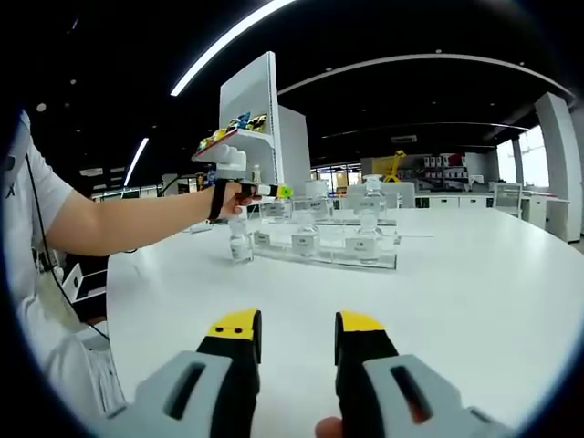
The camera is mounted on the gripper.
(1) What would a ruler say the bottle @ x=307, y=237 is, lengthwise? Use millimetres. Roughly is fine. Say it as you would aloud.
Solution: ninety-one millimetres
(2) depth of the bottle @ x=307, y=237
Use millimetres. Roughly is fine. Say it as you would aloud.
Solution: three hundred sixty-three millimetres
